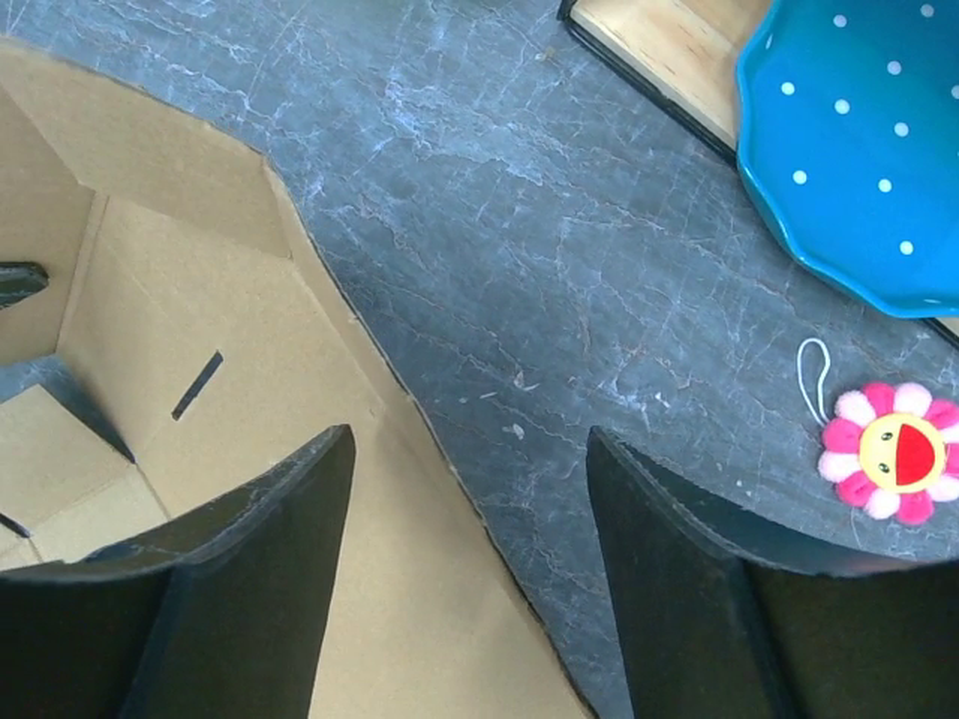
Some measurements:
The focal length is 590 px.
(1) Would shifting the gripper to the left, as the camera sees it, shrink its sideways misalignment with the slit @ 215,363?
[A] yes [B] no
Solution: A
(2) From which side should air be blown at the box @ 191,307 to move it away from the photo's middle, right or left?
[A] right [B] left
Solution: A
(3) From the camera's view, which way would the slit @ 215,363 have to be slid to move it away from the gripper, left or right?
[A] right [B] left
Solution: B
